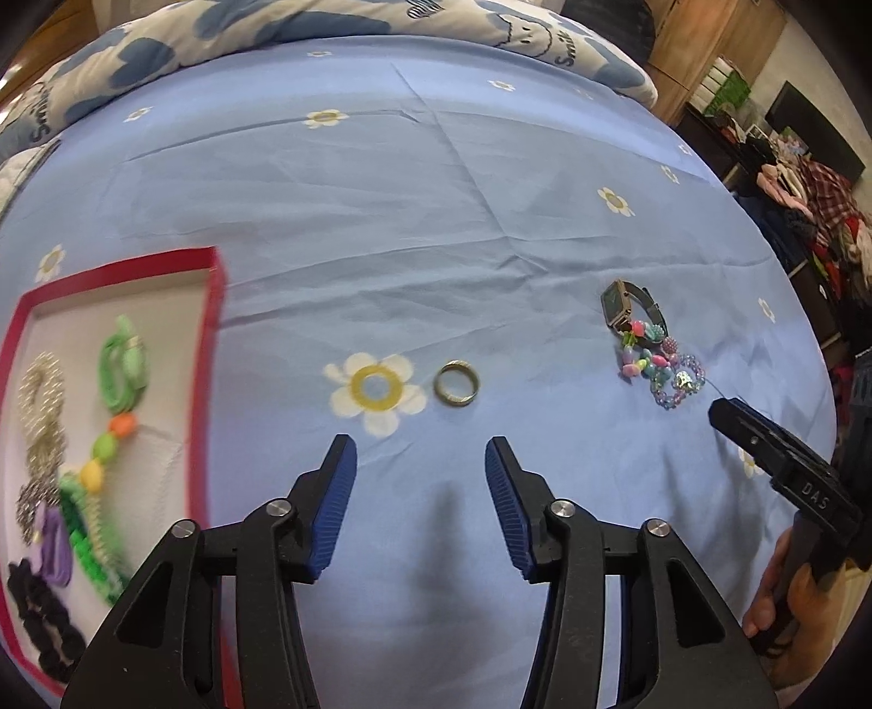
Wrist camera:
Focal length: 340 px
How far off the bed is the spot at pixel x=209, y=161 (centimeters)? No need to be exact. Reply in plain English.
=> Measured up from the bed, the spot at pixel x=209, y=161 is at 0 cm.
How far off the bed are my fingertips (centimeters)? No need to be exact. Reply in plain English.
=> The fingertips are 3 cm off the bed.
